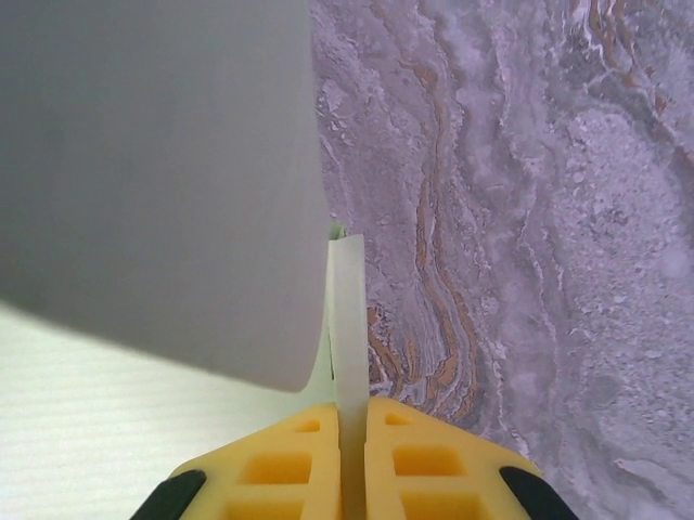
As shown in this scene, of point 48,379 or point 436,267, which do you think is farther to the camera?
point 436,267

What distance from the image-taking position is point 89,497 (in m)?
0.113

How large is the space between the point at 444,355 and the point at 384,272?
0.112ft

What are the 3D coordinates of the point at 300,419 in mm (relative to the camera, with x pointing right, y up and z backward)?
(-9, -31, -81)

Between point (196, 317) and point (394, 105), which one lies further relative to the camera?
point (394, 105)

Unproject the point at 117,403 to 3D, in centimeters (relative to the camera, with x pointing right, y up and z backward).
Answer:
(-6.2, -3.8, -11.3)

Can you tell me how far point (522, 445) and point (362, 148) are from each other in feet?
0.372

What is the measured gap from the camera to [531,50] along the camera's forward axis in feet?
0.510

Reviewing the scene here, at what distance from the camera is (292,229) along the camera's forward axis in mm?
121

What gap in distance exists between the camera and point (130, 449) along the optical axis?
113mm

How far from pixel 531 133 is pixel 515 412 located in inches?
3.85

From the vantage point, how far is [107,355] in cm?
11.2

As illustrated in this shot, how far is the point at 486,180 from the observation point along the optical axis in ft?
0.486

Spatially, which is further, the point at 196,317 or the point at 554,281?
the point at 554,281

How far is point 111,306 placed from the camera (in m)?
0.106

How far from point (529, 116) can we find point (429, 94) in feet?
0.124

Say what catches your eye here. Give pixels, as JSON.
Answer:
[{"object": "shaded panel", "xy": [153, 163]}]

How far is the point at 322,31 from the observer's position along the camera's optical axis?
0.479ft
